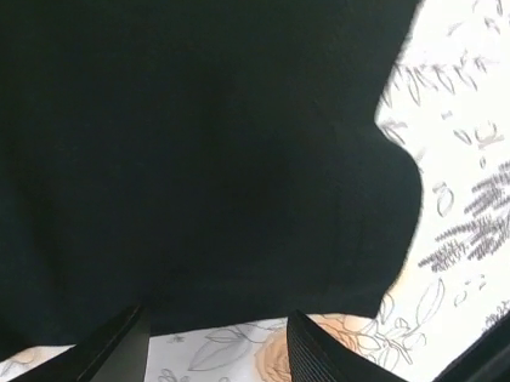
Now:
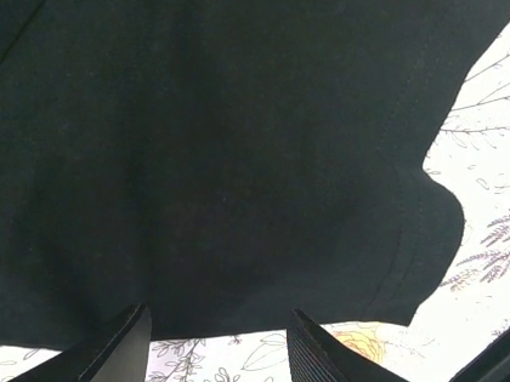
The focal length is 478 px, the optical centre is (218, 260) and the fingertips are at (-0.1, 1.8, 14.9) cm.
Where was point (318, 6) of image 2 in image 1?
out of view
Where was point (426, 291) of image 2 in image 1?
[387, 277]
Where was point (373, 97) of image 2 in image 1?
[299, 32]
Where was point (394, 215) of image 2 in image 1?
[330, 187]
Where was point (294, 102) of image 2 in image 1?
[199, 42]
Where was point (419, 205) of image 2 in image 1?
[363, 172]
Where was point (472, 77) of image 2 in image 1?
out of view
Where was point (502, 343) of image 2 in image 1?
[501, 330]
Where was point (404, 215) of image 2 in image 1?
[344, 186]
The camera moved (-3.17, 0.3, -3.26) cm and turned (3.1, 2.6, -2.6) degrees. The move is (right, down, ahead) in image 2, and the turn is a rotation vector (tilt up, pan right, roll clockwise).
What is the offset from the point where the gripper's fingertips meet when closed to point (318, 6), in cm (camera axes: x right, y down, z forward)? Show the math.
In image 1: out of view, so can't triangulate
Estimated depth: about 13.7 cm
Right of the camera = (x - centre x) * depth / focal length = (318 - 218) * 13.7 / 478 = 2.9 cm
Down from the camera = (y - centre y) * depth / focal length = (6 - 260) * 13.7 / 478 = -7.3 cm
From the fingertips = (right, down, depth) - fingertips = (2.9, -7.3, 13.7) - (-0.1, 1.8, 14.9) = (3.0, -9.1, -1.2) cm
Between the fingers? no
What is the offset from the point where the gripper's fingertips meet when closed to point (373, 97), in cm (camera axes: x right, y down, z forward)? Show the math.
In image 1: (299, 32)
Lens distortion: small
Corrected for the turn = (299, 32) rotated by (-3.1, -2.6, 2.6) degrees = (285, 68)
Shift in x = 285 - 373 = -88 px
Pixels from centre = 285 - 218 = 67 px
Depth = (focal length * move right - pixels from centre * move ahead) / shift = (478 * (-3.17) - 67 * (-3.26)) / (-88) = (-1515.26 - (-218.42)) / (-88) = -1296.84 / (-88) = 14.7 cm
Right of the camera = (x - centre x) * depth / focal length = (373 - 218) * 14.7 / 478 = 4.8 cm
Down from the camera = (y - centre y) * depth / focal length = (97 - 260) * 14.7 / 478 = -5.0 cm
From the fingertips = (right, down, depth) - fingertips = (4.8, -5.0, 14.7) - (-0.1, 1.8, 14.9) = (4.9, -6.8, -0.2) cm
Between the fingers? no
